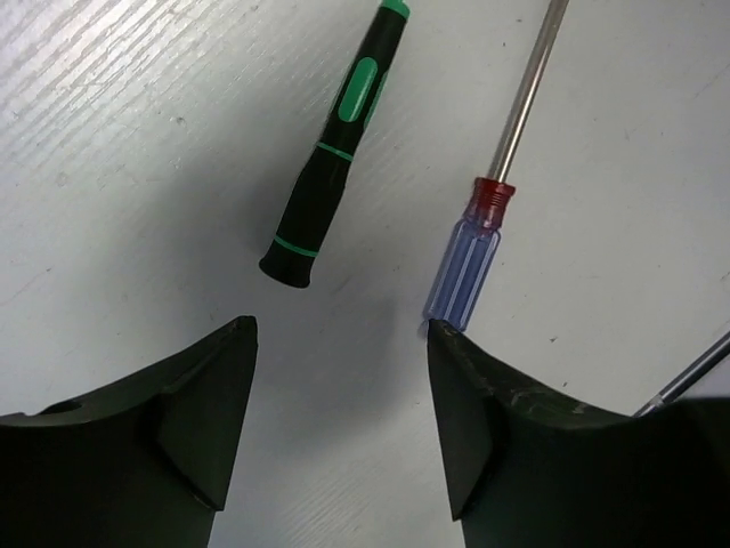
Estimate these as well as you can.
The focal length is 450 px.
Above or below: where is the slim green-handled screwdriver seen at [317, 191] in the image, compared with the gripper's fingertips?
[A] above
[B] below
[A] above
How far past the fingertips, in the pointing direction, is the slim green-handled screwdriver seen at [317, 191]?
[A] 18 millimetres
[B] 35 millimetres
[B] 35 millimetres
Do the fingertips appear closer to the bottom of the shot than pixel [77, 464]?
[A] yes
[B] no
[B] no
